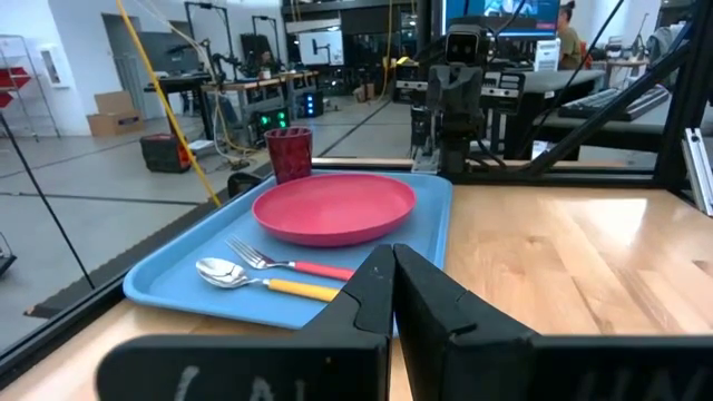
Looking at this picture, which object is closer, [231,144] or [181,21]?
[231,144]

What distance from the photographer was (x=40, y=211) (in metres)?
3.133

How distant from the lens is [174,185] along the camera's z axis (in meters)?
3.653

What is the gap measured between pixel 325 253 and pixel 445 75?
29.4cm

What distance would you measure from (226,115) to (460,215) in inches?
195.12

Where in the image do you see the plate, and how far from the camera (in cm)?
(333, 208), 60.6 cm

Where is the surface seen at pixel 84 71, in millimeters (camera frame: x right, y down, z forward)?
(-4195, -2013, 5437)

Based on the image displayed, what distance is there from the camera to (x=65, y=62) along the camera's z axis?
5.273 metres

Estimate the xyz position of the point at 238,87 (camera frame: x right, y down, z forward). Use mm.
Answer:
(-1617, -1564, 4829)

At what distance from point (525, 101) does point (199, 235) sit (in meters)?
0.832

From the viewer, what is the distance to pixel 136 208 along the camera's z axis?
10.174 feet

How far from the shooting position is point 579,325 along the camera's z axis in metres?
0.327

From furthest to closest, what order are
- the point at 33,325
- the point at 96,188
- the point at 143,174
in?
1. the point at 143,174
2. the point at 96,188
3. the point at 33,325

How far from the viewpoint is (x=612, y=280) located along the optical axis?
38.8 cm

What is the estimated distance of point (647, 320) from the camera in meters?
0.330

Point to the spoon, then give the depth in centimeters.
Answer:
(223, 273), 41.3 centimeters

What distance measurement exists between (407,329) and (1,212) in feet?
14.367

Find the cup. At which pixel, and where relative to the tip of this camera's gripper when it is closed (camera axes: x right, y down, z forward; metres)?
(289, 155), offset (-0.138, -0.107, 0.548)

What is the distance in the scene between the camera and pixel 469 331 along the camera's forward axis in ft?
0.192

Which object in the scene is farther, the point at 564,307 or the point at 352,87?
the point at 352,87

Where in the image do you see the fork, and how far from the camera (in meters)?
[292,265], 0.440 meters
